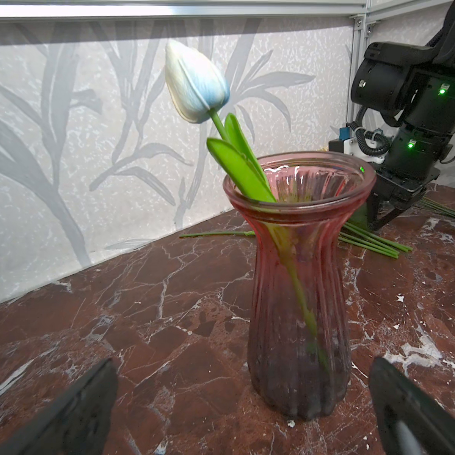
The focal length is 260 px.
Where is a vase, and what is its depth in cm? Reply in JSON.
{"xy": [298, 356], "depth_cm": 20.8}
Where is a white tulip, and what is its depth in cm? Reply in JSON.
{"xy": [196, 84], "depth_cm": 14.7}
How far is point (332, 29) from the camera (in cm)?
67.6
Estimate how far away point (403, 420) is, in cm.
7.5
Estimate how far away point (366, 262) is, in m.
0.421
